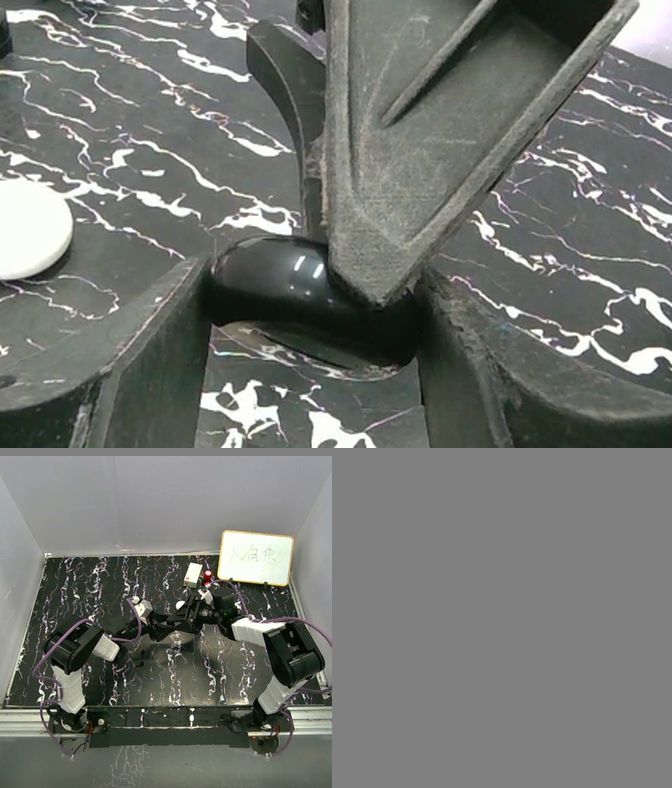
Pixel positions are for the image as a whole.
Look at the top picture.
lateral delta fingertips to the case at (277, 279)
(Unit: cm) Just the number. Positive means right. -0.6
